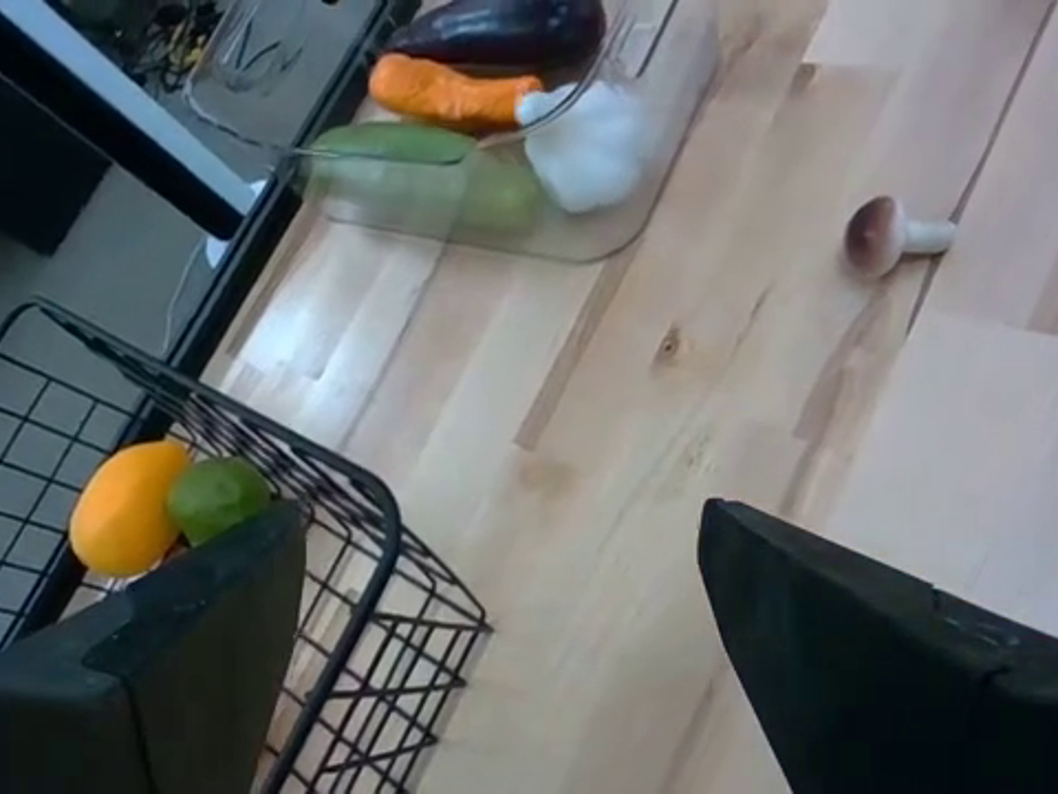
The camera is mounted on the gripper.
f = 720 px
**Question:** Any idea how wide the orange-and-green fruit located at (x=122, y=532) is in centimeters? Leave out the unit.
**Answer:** 4.8

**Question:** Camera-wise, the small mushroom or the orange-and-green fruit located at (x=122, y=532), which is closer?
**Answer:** small mushroom

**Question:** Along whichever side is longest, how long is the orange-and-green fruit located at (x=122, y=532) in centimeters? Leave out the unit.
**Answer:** 7.2

